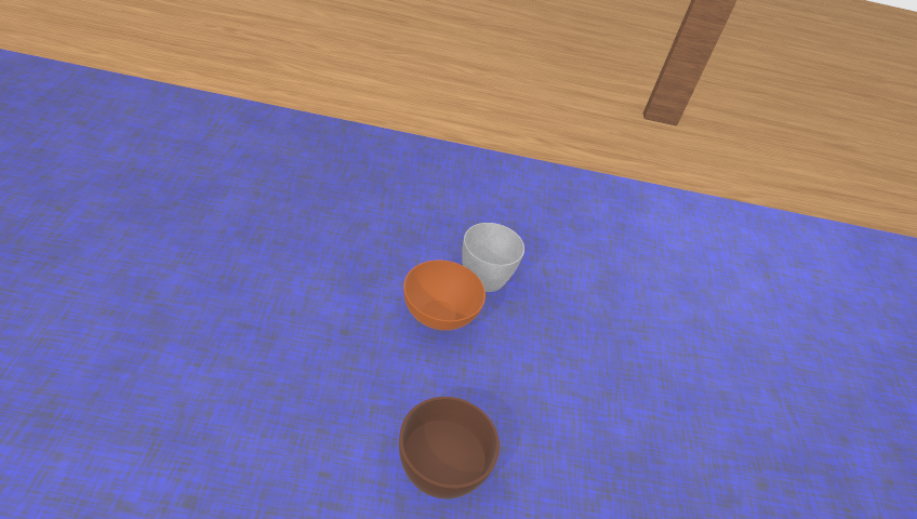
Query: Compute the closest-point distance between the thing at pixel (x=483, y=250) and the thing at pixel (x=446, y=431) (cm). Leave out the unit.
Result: 19.1
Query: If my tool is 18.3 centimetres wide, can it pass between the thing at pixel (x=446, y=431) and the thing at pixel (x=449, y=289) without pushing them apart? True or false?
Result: false
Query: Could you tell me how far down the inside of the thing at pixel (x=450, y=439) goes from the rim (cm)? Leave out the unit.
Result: 3.3
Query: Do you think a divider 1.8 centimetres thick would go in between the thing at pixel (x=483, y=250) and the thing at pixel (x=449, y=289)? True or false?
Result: false
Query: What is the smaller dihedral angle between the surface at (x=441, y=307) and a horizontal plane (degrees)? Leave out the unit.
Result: 1
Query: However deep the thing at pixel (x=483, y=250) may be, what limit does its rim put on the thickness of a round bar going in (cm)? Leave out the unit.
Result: 7.7
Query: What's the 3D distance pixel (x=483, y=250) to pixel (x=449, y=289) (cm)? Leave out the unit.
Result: 8.9
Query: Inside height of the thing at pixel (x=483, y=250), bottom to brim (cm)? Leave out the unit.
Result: 5.7
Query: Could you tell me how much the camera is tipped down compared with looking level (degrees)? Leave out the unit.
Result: 44
